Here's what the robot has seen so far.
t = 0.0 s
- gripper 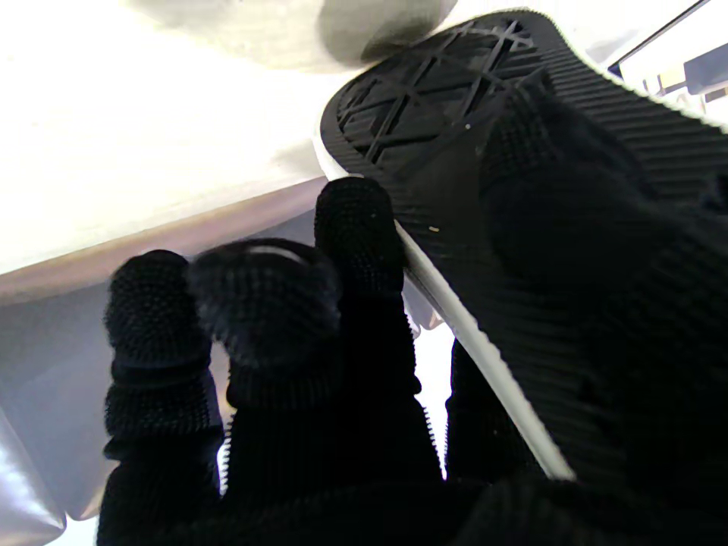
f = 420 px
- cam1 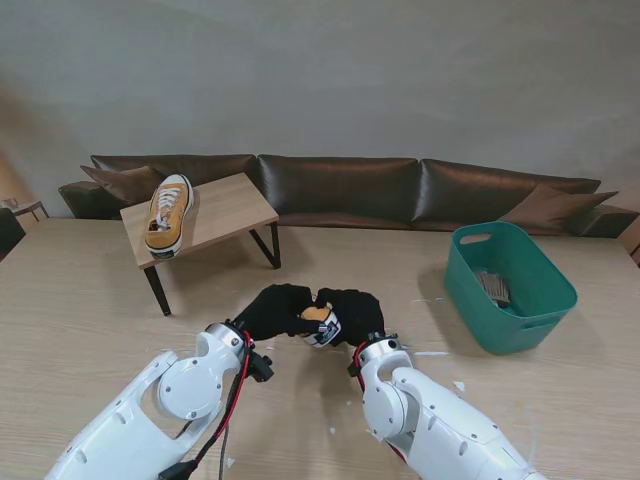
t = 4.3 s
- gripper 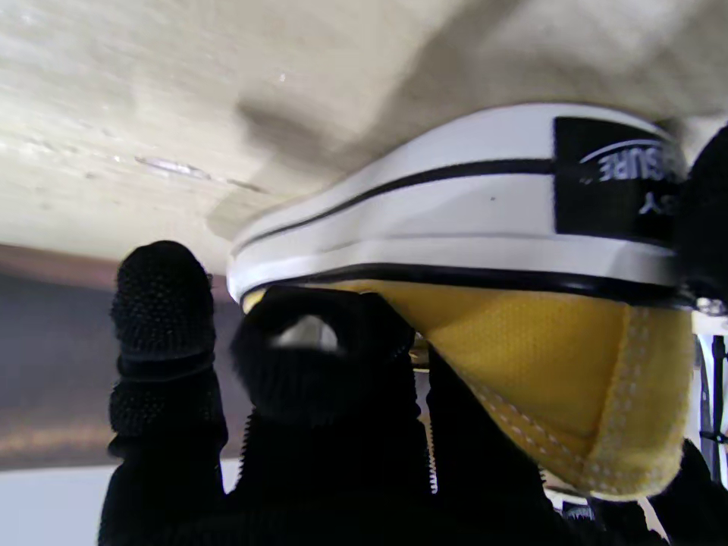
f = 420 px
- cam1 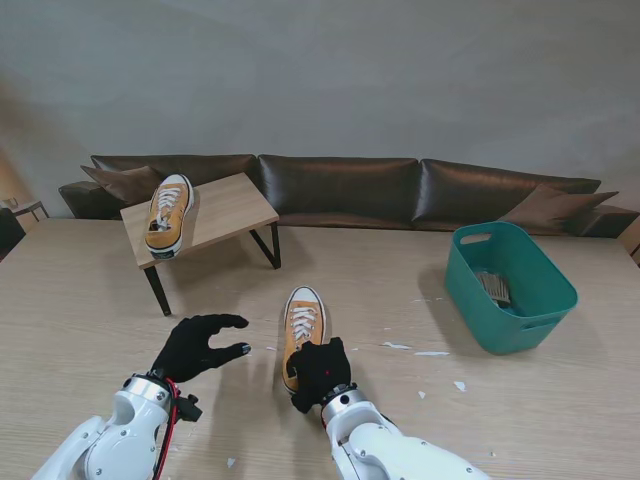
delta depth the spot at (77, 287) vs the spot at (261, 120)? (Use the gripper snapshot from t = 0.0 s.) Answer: Roughly 152 mm.
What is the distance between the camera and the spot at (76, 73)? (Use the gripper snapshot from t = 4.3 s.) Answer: About 75 mm.
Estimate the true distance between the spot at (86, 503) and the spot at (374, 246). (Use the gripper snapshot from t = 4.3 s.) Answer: I'd say 525 mm.
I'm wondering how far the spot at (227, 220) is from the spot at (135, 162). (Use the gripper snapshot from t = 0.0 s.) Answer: Close to 223 mm.
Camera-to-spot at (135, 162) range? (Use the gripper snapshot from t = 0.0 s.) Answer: About 205 mm.
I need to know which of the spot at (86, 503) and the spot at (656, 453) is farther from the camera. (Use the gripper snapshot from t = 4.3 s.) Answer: The spot at (86, 503), it's more distant.
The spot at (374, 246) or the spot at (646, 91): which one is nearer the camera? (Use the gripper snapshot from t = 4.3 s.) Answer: The spot at (646, 91).
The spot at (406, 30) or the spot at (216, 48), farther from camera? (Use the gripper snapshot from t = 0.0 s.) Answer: The spot at (406, 30) lies farther out.
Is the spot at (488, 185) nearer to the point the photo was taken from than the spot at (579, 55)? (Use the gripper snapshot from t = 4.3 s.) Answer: No
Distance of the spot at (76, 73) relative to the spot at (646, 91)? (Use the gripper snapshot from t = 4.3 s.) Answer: It comes to 102 mm.
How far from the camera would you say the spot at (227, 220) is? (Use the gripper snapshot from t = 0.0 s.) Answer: Roughly 426 mm.
